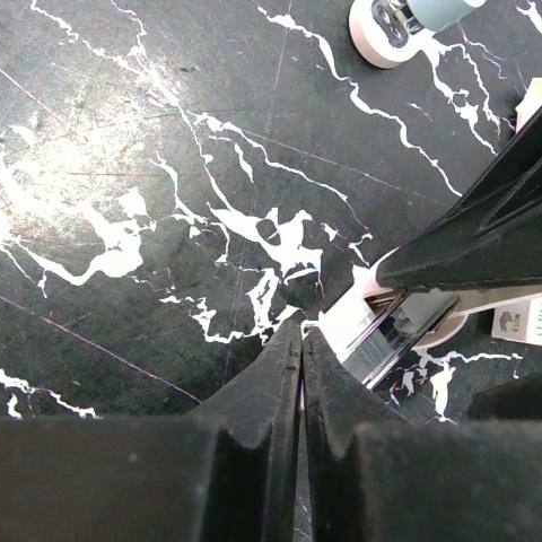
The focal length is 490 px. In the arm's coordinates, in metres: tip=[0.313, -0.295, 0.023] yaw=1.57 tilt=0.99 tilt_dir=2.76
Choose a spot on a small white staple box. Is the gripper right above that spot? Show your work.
Small white staple box: at (534, 320)
Spot straight below the gripper: (286, 331)
Gap right in the image ≈ 0.096 m
Gap up in the image ≈ 0.001 m
Image right, in the arm's axes = (cos(yaw), sin(yaw)) = (cos(1.57), sin(1.57)) = (0.001, 1.000)
Image up, in the arm's axes = (-sin(yaw), cos(yaw)) = (-1.000, 0.001)
Move = gap right × image right + gap up × image up = 0.096 × (0.001, 1.000) + 0.001 × (-1.000, 0.001) = (-0.001, 0.096) m
New position = tip + move = (0.313, -0.295) + (-0.001, 0.096) = (0.312, -0.199) m
Length of the move = √((-0.001)² + 0.096²) = 0.096 m
Lined up (within 0.02 m)? 0.096 ≥ 0.02, so no
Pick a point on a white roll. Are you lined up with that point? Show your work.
White roll: at (387, 25)
Spot straight below the gripper: (286, 331)
Gap right in the image ≈ 0.033 m
Gap up in the image ≈ 0.103 m
Image right, in the arm's axes = (cos(yaw), sin(yaw)) = (cos(1.57), sin(1.57)) = (0.001, 1.000)
Image up, in the arm's axes = (-sin(yaw), cos(yaw)) = (-1.000, 0.001)
Move = gap right × image right + gap up × image up = 0.033 × (0.001, 1.000) + 0.103 × (-1.000, 0.001) = (-0.103, 0.033) m
New position = tip + move = (0.313, -0.295) + (-0.103, 0.033) = (0.210, -0.262) m
Length of the move = √((-0.103)² + 0.033²) = 0.108 m
Lined up (within 0.02 m)? 0.108 ≥ 0.02, so no
